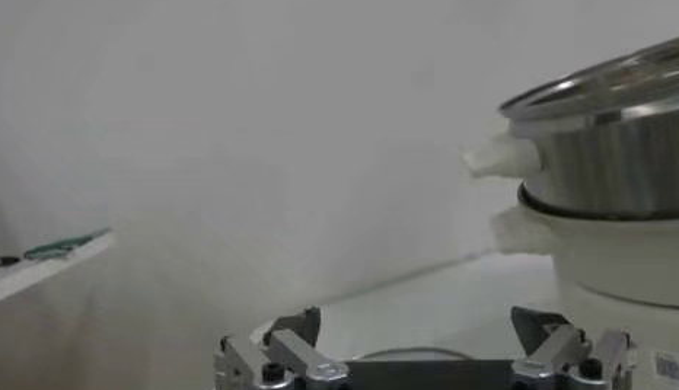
camera distance: point <663, 240> less than point <398, 165>? yes
Which of point <617, 207> or point <276, 111> is the shorter distance from the camera? point <617, 207>
I'd like the distance from the camera to point <75, 216>. approx. 777 mm
From the camera's point of view, which is nearer: point <142, 73> or point <592, 106>? point <592, 106>
Kindly provide the distance between point <617, 207> and point <592, 106>. approx. 58 mm
